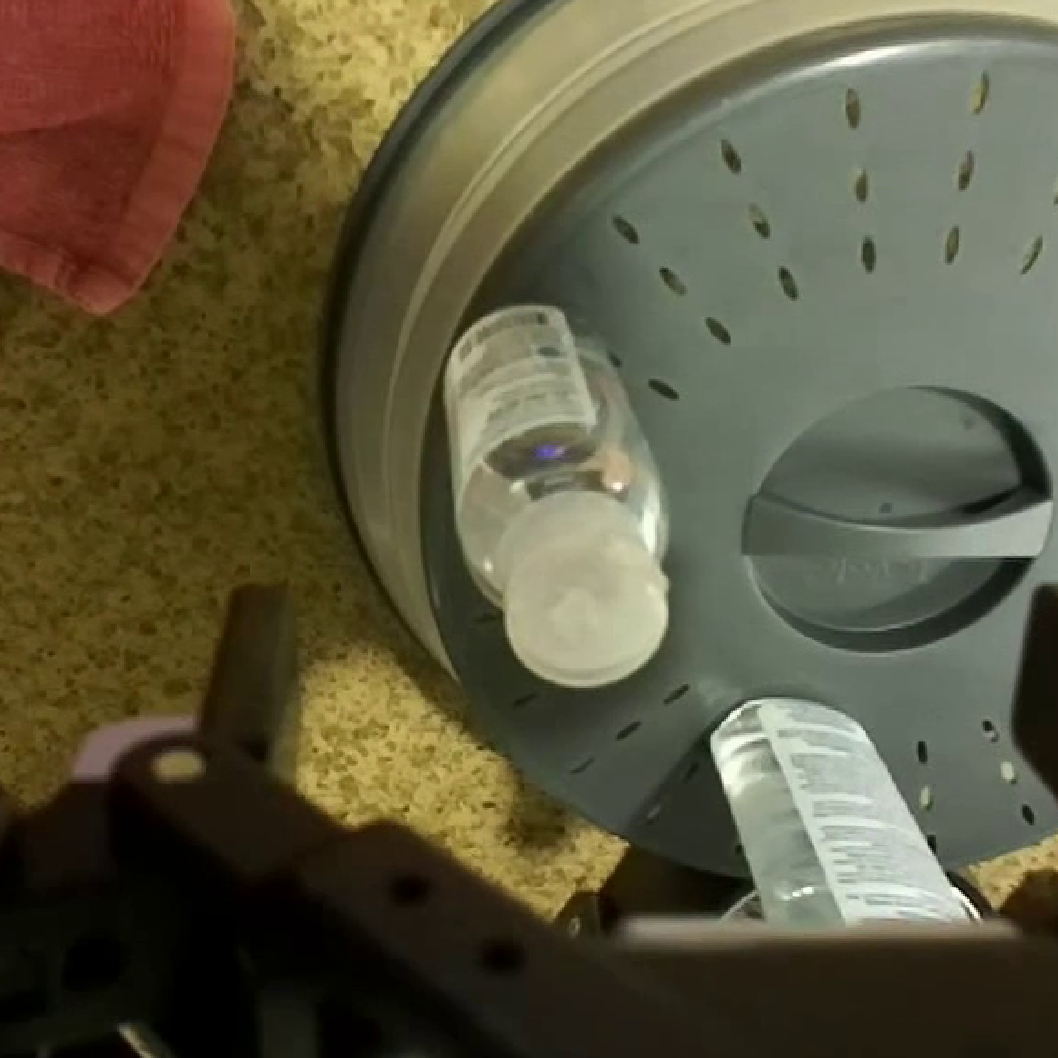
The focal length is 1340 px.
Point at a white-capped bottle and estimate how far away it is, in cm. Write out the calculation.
Pixel: (551, 464)
Edges: (456, 512), (658, 479)
Size in pixels = √((658 − 456)² + (512 − 479)²) = 205 px
Physical size ≈ 3.3 cm
Distance = focal length × physical size ÷ size in pixels = 1340 × 3.3 ÷ 205 = 21.6 cm
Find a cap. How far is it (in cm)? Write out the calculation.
Pixel: (584, 586)
Edges: (579, 491), (589, 686)
Size in pixels = √((589 − 579)² + (686 − 491)²) = 195 px
Physical size ≈ 2.9 cm
Distance = focal length × physical size ÷ size in pixels = 1340 × 2.9 ÷ 195 = 19.9 cm
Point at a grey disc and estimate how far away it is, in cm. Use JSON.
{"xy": [949, 263], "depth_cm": 27.0}
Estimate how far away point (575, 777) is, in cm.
32.5
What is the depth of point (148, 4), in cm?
30.3
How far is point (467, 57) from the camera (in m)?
0.325
